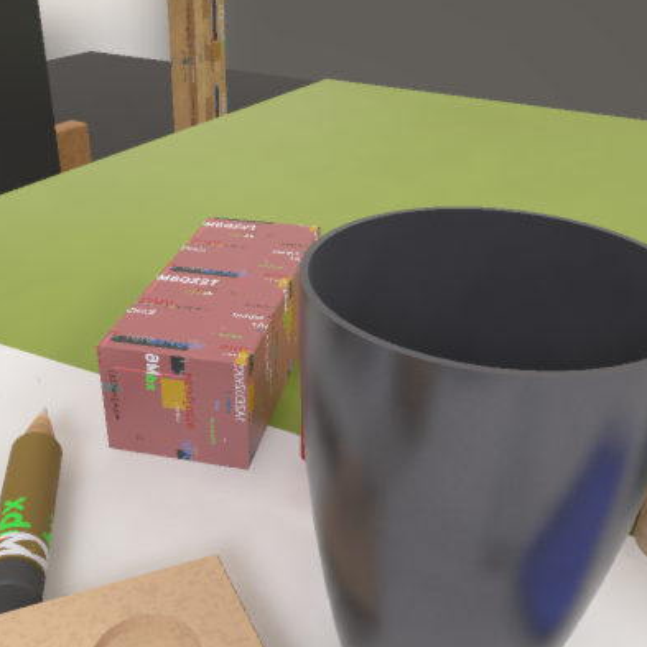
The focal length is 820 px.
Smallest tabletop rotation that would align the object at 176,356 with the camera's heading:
10°
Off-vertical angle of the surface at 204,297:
90°
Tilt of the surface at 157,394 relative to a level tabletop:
90°
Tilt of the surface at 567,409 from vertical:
1°
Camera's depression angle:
28°
